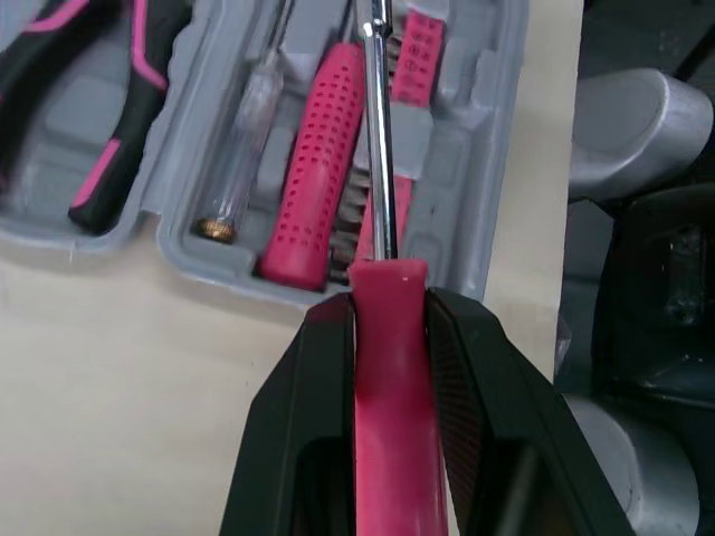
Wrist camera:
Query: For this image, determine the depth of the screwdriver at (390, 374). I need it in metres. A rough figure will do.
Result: 0.09 m
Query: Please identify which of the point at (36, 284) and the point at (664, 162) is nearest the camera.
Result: The point at (36, 284)
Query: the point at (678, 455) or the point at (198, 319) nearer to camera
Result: The point at (198, 319)
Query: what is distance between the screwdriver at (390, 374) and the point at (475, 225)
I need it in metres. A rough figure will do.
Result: 0.10 m
